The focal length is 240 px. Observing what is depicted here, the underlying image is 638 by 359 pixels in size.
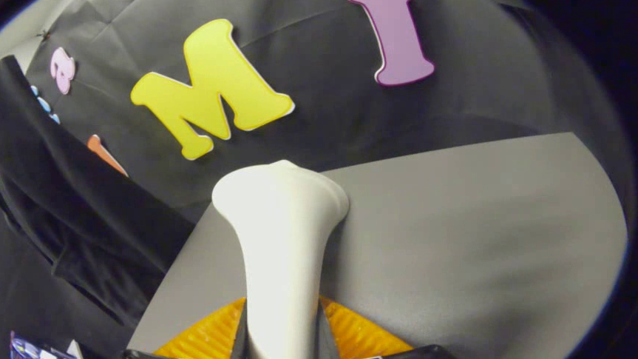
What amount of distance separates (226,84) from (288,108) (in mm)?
139

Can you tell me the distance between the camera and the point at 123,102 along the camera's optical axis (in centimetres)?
44.6

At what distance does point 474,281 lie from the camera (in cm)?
11.1

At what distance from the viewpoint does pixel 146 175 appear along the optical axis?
58.2 cm

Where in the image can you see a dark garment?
(61, 202)

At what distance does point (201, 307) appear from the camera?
0.548 ft

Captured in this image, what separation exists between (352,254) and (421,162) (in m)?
0.125

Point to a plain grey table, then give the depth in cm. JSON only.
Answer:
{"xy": [468, 246], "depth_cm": 13.3}

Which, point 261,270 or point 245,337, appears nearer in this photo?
point 245,337

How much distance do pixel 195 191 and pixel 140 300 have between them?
459 mm

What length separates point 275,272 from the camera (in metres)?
0.117

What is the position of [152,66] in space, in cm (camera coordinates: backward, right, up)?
(-39.9, -35.5, 31.7)

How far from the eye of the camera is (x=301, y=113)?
0.496 metres

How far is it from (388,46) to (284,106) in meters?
0.269

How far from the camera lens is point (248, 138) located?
520mm

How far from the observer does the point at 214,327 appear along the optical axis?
0.283 feet

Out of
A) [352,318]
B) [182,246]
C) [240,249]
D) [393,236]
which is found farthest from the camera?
[182,246]

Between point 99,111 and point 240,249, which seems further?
point 99,111

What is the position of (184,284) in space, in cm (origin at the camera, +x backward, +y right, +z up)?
(-20.0, -13.8, -12.2)
